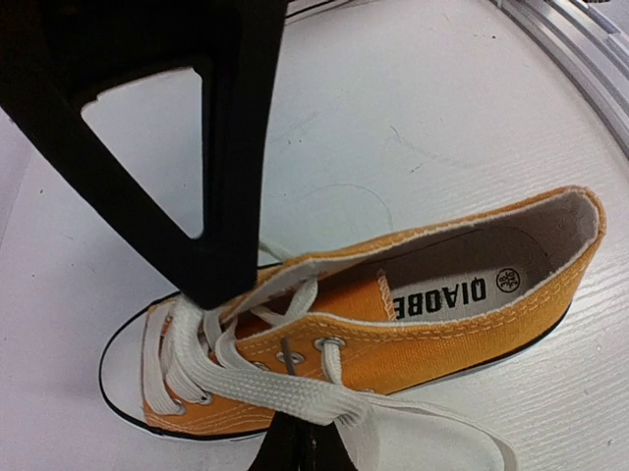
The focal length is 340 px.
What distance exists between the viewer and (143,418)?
134 millimetres

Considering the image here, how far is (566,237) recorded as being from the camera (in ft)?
0.316

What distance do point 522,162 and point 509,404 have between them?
0.442ft

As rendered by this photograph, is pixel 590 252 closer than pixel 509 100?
Yes

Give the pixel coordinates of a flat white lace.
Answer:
(265, 388)

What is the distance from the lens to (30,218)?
346 millimetres

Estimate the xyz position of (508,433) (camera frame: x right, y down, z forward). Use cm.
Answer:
(9.3, 9.4, 11.5)

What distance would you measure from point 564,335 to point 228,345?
0.154 metres

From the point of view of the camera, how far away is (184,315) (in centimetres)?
12.7

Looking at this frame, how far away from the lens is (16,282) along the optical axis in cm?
30.2

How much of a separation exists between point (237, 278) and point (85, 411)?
0.234 meters

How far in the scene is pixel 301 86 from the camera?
0.840 feet

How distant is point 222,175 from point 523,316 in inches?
3.87

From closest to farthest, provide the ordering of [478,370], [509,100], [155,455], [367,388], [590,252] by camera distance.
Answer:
[590,252] < [367,388] < [478,370] < [155,455] < [509,100]

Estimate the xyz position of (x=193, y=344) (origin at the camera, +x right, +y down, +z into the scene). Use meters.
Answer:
(-0.044, 0.045, 0.121)

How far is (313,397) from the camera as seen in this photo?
0.265 feet

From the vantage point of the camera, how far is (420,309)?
5.45 inches

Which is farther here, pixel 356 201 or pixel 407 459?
pixel 356 201

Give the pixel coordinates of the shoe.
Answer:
(442,343)
